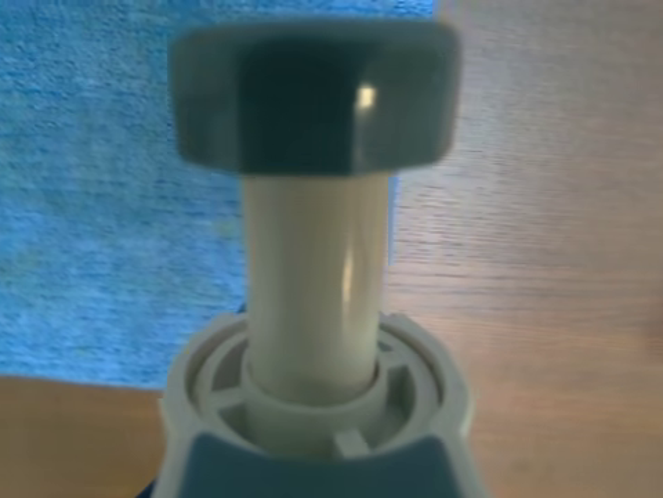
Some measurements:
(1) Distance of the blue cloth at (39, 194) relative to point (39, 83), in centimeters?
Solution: Estimated: 5.7 centimeters.
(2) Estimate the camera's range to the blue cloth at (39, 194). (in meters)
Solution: Estimated at 0.227 meters.
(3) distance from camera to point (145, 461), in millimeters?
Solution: Roughly 302 millimeters.
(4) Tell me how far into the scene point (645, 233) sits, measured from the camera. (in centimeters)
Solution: Looks like 26.8 centimeters.
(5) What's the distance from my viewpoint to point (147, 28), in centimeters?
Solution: It's about 20.4 centimeters away.
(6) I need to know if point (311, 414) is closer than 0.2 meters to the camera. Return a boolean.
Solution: true
